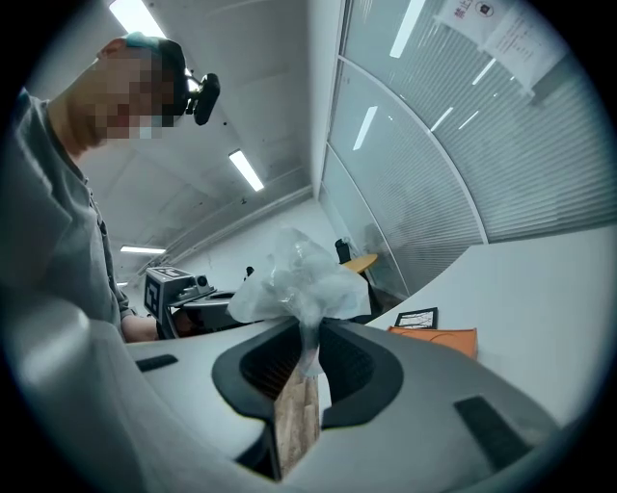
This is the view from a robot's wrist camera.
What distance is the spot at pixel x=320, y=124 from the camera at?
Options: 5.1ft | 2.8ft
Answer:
5.1ft
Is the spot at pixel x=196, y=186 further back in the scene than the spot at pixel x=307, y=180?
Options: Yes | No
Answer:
No
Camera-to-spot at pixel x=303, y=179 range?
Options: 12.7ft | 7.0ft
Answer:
12.7ft
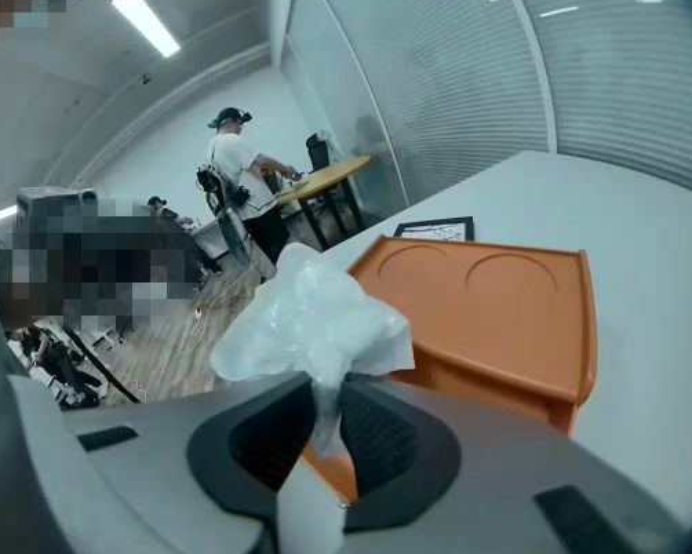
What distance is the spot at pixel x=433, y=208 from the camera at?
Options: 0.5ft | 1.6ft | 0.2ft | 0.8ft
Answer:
1.6ft
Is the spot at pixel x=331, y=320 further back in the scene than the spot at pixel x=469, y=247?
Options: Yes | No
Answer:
No
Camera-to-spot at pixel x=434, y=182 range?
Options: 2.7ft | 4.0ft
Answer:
4.0ft
